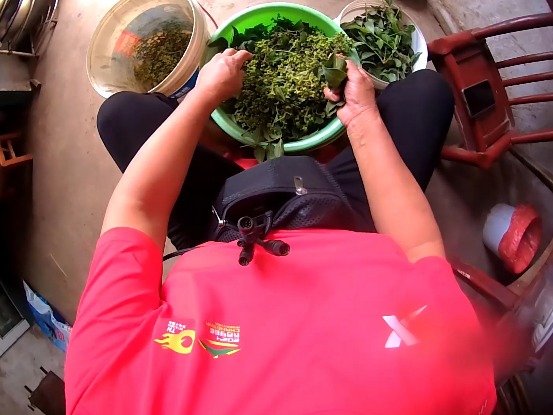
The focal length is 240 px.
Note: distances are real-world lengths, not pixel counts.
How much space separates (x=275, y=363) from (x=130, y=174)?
25.4 centimetres

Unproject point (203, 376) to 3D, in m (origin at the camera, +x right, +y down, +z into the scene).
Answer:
(-0.048, 0.119, 0.131)

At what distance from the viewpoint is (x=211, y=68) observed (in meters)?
0.358

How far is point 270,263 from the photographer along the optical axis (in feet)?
0.722

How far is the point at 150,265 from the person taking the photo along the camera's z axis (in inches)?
8.42

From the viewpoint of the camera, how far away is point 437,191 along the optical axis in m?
0.842

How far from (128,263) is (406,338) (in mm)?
257

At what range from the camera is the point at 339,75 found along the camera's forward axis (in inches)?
12.16

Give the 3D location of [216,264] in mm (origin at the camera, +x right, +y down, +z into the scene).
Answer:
(-56, 55, 219)

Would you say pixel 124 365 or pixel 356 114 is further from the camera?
pixel 356 114

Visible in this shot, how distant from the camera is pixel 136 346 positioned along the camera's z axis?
13.9 cm

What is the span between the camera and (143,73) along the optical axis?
0.571 m

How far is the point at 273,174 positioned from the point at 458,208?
934 mm

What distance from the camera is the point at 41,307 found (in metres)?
0.957

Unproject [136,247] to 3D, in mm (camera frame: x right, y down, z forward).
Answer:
(-138, 41, 206)

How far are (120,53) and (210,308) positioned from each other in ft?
2.305

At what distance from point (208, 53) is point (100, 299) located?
1.605 ft

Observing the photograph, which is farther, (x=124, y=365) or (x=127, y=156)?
(x=127, y=156)

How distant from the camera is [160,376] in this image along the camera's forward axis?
12.3 centimetres

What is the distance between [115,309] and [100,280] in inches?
1.42
